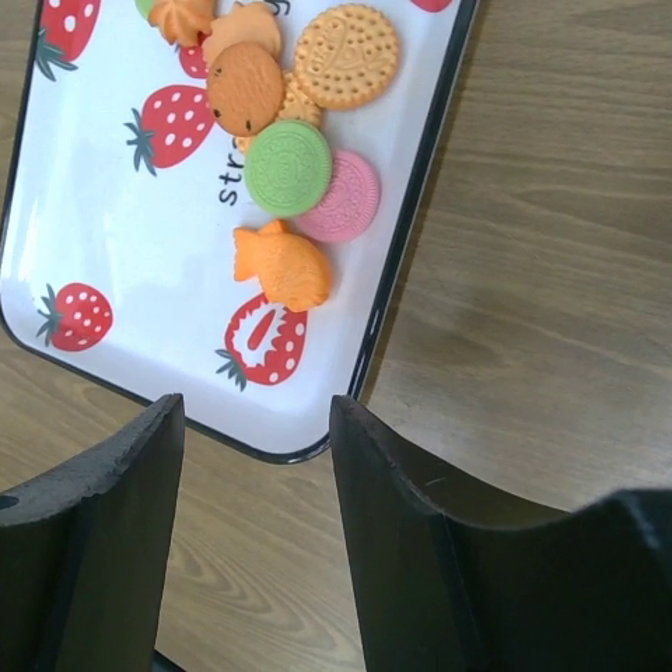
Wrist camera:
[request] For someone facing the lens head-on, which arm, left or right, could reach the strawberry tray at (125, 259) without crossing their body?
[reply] right
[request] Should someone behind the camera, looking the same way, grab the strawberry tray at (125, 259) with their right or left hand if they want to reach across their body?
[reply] right
